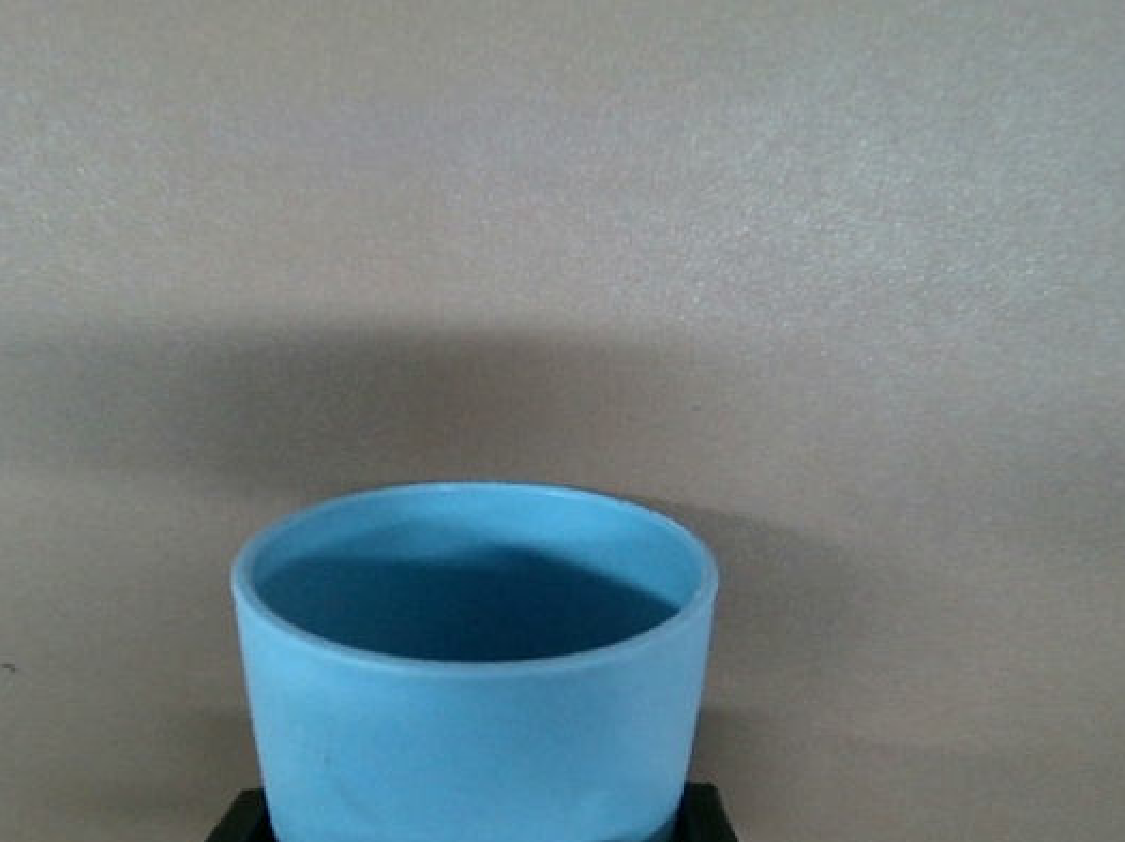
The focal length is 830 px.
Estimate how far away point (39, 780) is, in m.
0.199
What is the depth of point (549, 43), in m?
0.148
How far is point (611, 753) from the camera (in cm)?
11.5
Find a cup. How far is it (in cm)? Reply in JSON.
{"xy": [455, 830], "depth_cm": 11.2}
